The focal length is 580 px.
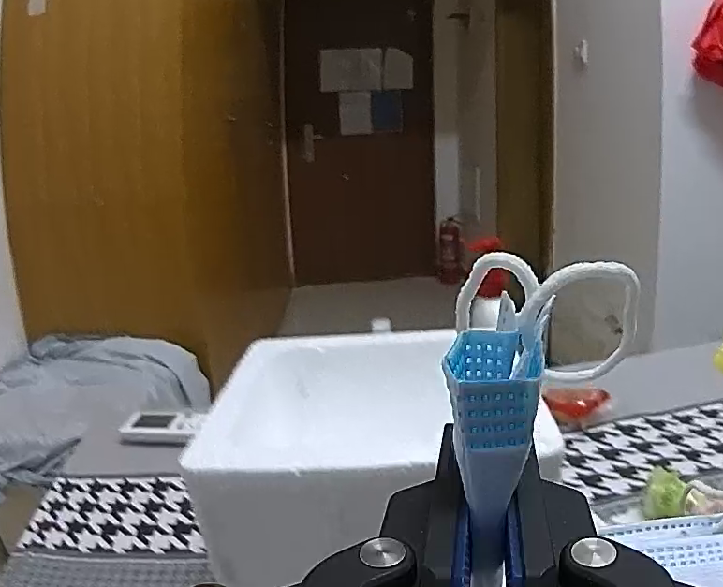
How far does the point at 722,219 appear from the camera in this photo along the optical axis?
141.7cm

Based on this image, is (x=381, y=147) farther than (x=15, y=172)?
Yes

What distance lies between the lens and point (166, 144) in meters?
1.422

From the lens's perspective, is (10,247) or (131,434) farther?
(10,247)

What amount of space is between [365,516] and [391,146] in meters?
3.864

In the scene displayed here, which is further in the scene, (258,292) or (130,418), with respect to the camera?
(258,292)

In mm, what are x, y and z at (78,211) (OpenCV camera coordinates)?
(-797, -219, 1456)

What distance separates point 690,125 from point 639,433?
1195 mm

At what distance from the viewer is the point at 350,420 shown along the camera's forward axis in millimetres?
408

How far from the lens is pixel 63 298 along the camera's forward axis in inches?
59.78

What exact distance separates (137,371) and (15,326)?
48.6cm

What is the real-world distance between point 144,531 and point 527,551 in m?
0.468

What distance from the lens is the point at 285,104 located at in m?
3.835

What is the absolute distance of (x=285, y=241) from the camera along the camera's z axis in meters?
3.876

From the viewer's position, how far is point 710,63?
4.078 ft

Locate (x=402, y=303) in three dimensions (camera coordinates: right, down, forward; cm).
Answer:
(25.4, 6.5, 360.6)

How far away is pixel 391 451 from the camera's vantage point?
250mm

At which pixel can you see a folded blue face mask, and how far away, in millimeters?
[493, 417], 80 millimeters

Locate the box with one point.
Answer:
(331, 435)
